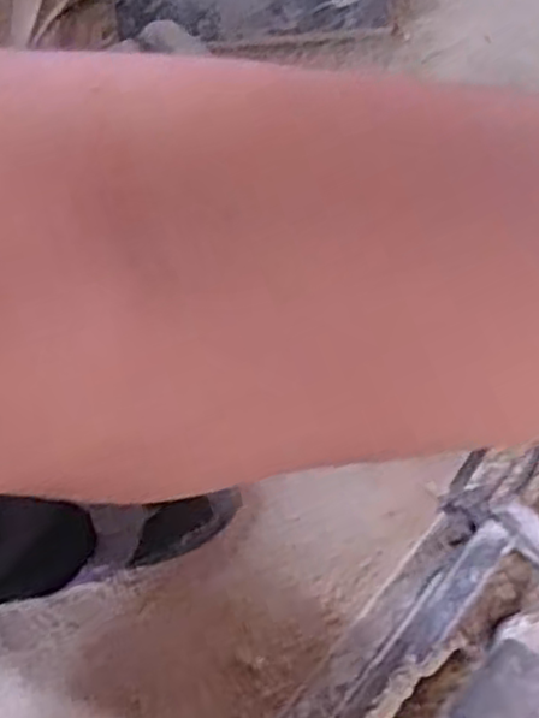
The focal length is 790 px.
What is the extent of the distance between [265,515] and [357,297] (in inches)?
18.79

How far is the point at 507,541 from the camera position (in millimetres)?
487

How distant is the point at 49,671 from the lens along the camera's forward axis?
0.573 m

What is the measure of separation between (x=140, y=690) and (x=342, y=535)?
173 millimetres

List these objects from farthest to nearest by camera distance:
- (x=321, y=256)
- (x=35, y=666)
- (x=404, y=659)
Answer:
1. (x=35, y=666)
2. (x=404, y=659)
3. (x=321, y=256)

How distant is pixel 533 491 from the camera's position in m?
0.616

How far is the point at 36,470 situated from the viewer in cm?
13.1

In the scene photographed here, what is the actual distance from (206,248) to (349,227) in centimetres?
2.5

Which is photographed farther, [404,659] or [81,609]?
[81,609]

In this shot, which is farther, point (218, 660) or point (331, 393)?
point (218, 660)

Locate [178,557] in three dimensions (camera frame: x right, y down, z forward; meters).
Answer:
(-0.066, 0.138, 0.588)

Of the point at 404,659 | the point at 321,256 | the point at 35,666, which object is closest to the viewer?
the point at 321,256

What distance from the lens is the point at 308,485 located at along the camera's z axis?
603 mm

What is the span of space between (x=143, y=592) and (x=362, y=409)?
475mm

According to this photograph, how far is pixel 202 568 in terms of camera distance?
0.588m

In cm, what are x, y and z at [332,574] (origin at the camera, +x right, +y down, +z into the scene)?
(4.3, 14.9, 59.5)

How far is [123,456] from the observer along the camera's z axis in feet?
0.445

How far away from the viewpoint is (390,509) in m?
0.607

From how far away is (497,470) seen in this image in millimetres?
557

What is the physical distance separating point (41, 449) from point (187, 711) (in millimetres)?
492

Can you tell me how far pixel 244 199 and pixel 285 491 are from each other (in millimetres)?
492

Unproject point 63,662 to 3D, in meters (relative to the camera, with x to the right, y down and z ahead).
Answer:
(-0.143, 0.205, 0.574)

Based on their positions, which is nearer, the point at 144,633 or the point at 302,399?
the point at 302,399
